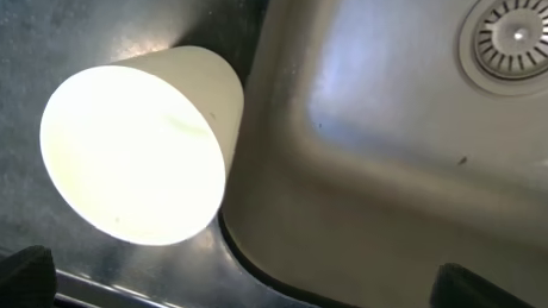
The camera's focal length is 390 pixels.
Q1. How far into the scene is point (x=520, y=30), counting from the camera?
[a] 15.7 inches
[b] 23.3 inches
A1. [a] 15.7 inches

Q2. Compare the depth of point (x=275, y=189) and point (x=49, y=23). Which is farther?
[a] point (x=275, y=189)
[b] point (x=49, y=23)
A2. [a] point (x=275, y=189)

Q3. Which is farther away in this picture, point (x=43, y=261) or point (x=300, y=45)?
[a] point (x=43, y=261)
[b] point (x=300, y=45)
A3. [b] point (x=300, y=45)

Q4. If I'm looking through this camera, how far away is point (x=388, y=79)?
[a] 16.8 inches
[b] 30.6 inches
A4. [a] 16.8 inches

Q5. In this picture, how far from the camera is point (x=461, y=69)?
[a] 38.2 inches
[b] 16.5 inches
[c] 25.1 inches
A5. [b] 16.5 inches

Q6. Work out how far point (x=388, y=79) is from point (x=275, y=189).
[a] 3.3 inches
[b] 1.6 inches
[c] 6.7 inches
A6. [c] 6.7 inches

